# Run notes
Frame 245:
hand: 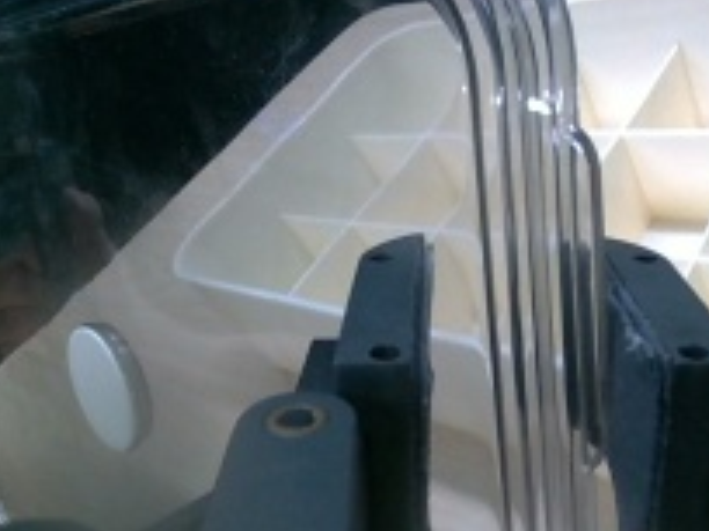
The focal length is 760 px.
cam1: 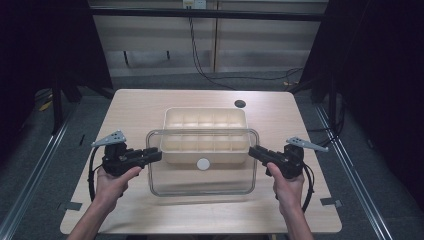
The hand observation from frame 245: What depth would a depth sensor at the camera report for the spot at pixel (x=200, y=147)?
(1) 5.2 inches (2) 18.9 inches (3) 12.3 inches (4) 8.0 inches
4
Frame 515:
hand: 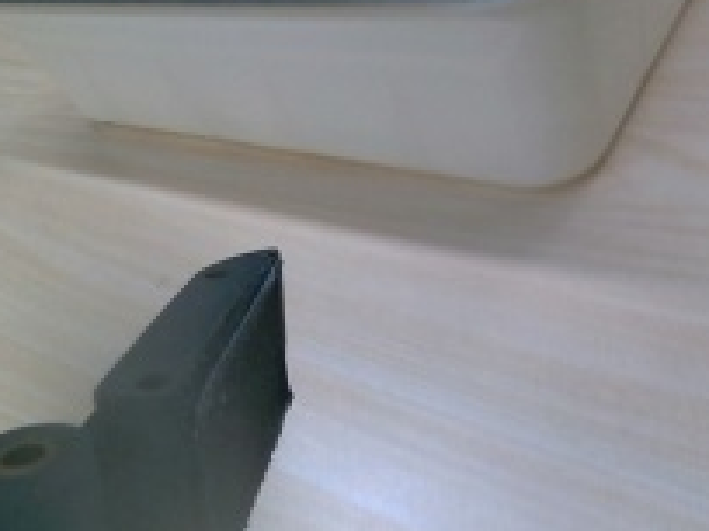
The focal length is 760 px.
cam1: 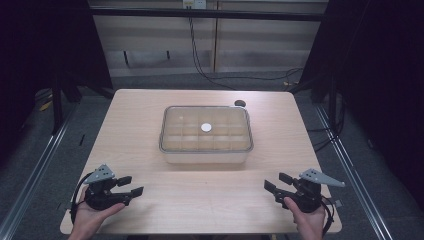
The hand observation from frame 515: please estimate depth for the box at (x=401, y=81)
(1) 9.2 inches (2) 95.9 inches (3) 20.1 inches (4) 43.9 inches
1
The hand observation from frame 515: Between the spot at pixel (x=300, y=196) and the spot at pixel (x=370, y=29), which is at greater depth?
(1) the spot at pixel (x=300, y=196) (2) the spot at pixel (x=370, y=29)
1
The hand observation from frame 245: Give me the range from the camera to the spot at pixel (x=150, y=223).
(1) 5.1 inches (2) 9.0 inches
2
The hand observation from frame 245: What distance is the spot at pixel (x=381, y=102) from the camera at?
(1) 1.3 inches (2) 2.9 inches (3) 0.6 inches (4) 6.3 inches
4
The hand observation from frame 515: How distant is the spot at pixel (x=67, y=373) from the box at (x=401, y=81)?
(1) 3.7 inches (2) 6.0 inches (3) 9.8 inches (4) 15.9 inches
2
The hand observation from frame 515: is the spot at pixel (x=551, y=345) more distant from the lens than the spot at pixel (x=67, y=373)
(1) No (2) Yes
1
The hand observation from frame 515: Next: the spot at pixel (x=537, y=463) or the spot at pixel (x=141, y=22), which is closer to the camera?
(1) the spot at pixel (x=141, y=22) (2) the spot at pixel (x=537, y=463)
2
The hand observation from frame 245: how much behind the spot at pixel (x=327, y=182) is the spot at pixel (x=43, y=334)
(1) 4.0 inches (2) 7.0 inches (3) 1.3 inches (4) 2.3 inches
1
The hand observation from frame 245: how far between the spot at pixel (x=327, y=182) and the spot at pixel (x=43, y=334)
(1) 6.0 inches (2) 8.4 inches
1
